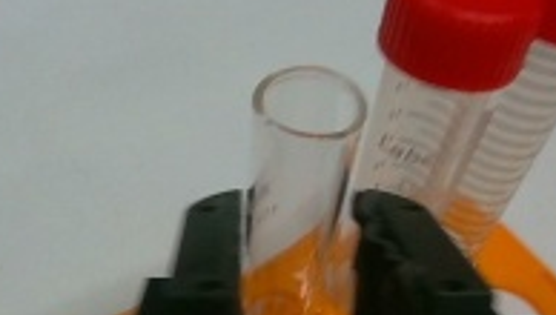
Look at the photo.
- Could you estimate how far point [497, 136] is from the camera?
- 4.5in
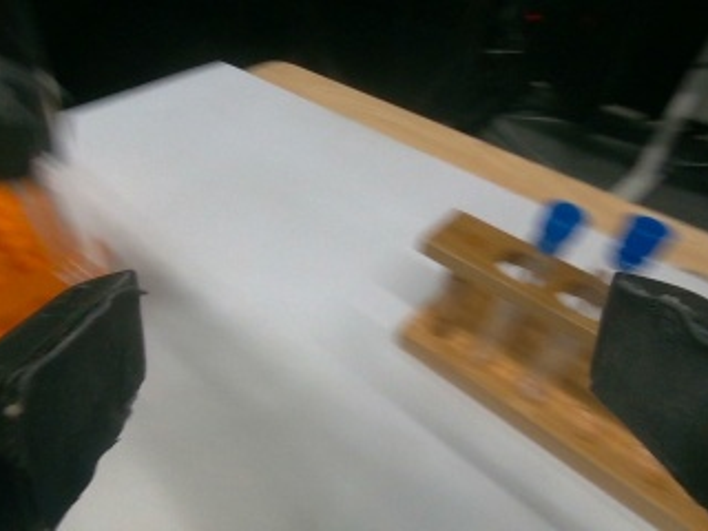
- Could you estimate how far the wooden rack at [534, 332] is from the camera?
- 11.4in
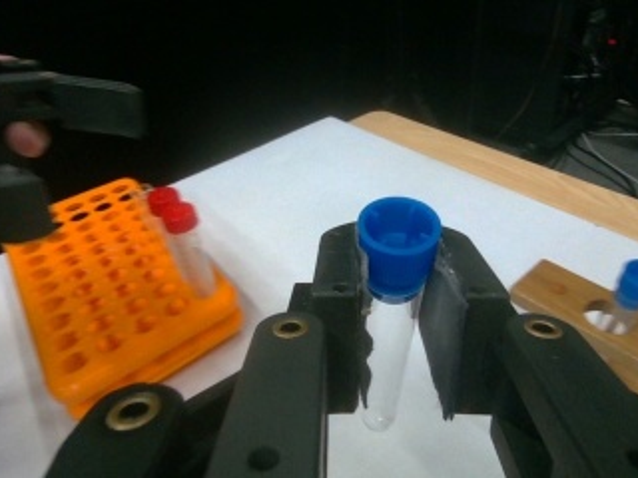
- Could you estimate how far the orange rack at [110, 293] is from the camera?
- 12.9in
